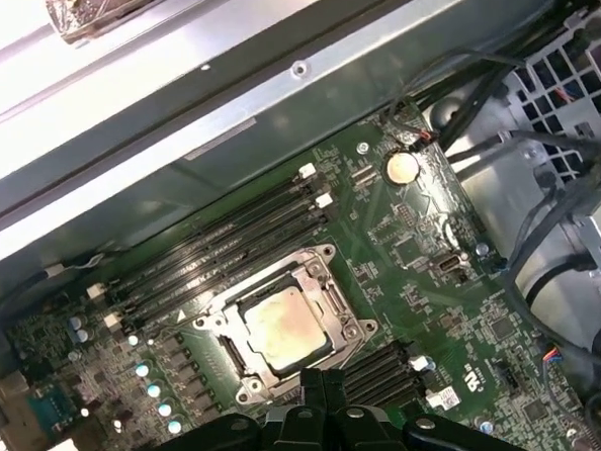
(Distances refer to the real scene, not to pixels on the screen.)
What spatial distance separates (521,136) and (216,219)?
0.684 feet

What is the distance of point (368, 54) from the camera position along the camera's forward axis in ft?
0.367

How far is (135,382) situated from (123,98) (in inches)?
7.64

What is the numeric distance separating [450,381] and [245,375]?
0.133 m

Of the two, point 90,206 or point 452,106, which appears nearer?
point 90,206

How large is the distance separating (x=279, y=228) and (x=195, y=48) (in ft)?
0.470

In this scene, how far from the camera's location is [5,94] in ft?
0.914

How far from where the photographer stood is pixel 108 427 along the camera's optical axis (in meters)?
0.254

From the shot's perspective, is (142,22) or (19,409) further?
(142,22)

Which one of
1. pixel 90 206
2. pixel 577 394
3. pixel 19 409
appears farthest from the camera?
pixel 577 394

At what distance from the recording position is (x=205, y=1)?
0.927ft

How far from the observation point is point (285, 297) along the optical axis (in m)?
0.249

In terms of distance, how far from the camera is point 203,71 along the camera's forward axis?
10.7 cm

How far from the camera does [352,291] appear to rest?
0.846 ft

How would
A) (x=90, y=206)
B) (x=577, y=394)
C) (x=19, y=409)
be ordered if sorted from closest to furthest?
(x=90, y=206)
(x=19, y=409)
(x=577, y=394)

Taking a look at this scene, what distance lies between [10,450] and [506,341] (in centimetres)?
30.2

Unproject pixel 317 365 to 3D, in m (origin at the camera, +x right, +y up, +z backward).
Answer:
(0.010, -0.088, -0.250)

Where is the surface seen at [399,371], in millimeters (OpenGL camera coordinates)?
(63, -94, -255)

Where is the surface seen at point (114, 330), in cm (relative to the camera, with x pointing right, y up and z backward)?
(-11.5, -6.5, -24.6)

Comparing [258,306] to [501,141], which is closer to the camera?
[258,306]

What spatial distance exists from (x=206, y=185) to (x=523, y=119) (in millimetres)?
213

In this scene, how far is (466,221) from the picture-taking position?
0.851 feet

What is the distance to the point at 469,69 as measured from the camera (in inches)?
10.79
